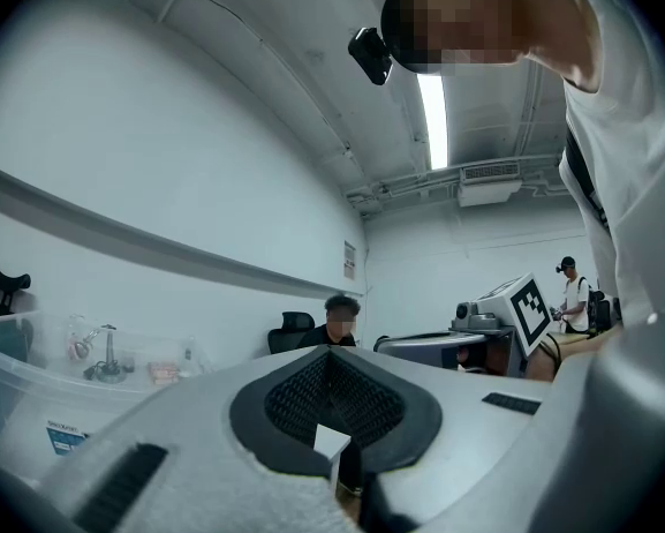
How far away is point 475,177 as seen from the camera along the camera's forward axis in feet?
5.637

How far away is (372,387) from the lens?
69mm

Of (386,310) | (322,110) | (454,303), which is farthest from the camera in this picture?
(386,310)

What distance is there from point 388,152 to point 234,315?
8.267ft

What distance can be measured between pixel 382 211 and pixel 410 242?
764mm

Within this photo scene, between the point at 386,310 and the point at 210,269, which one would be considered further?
the point at 386,310

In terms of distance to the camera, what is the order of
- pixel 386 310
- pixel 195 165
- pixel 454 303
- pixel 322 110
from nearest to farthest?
1. pixel 195 165
2. pixel 322 110
3. pixel 454 303
4. pixel 386 310

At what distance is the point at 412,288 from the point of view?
2480mm

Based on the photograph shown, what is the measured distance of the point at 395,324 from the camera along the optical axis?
247.4 cm

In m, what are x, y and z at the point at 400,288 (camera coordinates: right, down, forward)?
(1.037, 0.346, 2.559)

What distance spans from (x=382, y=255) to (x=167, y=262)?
106.76 inches

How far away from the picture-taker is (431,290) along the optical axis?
2.342 meters

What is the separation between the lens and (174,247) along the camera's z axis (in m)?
0.853

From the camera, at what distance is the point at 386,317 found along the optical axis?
2560 millimetres

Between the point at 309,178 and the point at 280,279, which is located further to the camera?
the point at 309,178

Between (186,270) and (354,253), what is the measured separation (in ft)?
7.050

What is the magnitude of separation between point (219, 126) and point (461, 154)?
277.2 centimetres

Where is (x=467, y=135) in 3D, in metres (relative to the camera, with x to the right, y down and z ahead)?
(1.688, -1.600, 1.523)

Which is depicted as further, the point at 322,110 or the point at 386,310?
the point at 386,310

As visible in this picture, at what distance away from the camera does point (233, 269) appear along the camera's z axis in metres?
1.204

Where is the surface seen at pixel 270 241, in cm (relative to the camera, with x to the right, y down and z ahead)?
(-50.0, -19.8, 133.7)

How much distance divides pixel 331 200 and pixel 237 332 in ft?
6.100

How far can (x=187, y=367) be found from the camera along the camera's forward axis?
2.540 feet
